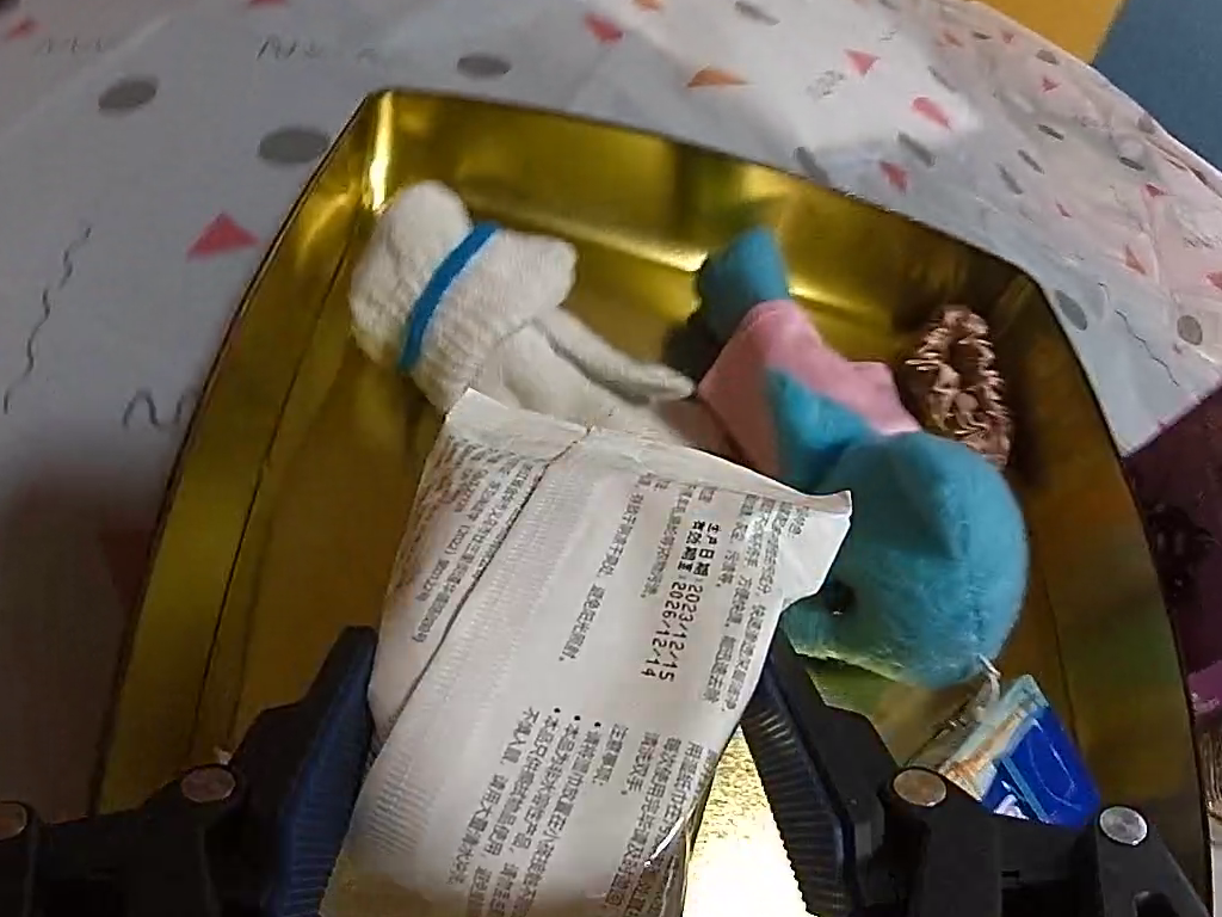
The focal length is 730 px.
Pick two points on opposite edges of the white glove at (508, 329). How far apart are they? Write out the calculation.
True size ≈ 10.1 cm
Endpoints: (358, 261), (687, 410)
Apparent size = √((687 − 358)² + (410 − 261)²) = 361 px
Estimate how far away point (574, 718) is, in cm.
9.8
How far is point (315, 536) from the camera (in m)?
0.184
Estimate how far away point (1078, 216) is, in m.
0.512
